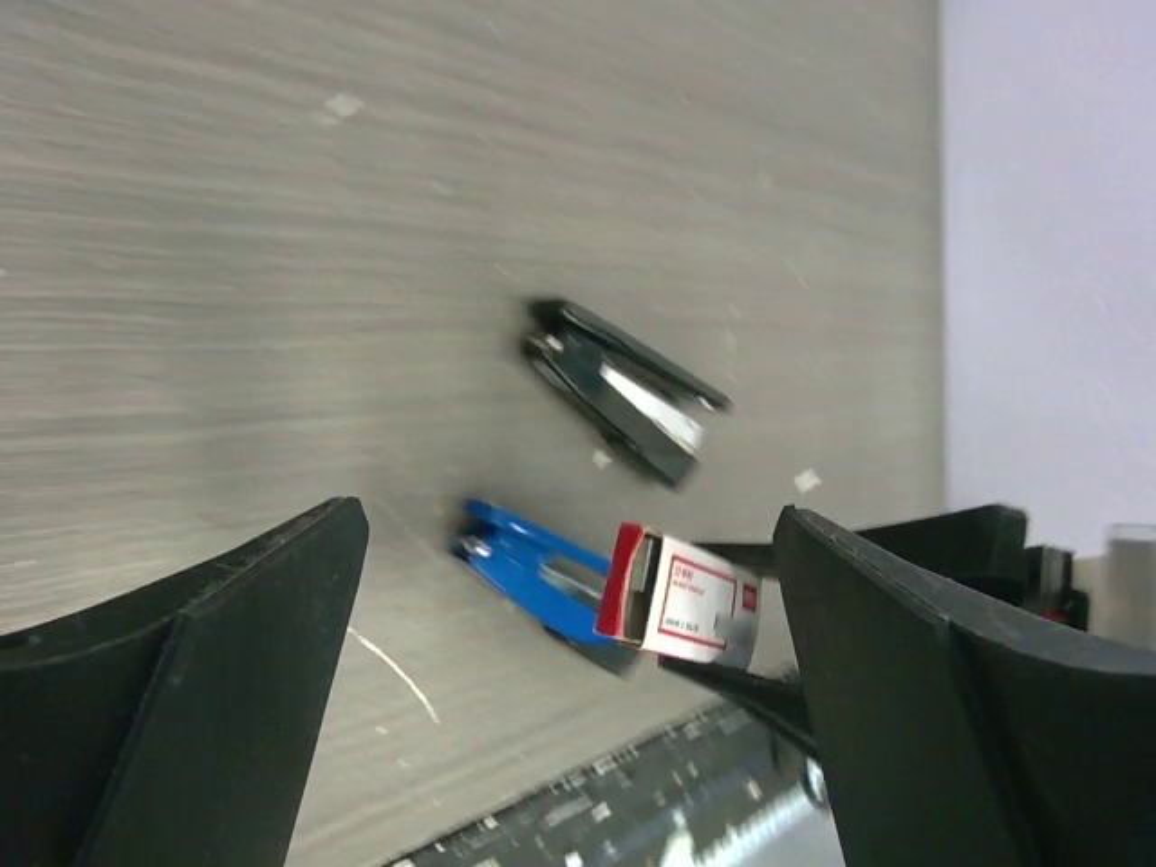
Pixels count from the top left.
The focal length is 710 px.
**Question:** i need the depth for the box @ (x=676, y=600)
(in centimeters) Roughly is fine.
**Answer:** Around 24 centimeters.

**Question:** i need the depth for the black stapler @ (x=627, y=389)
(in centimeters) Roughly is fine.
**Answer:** Around 43 centimeters.

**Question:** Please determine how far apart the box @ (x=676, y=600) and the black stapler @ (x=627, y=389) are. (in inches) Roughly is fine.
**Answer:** Around 8 inches.

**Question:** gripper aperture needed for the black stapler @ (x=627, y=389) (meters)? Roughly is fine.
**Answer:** Around 0.05 meters.

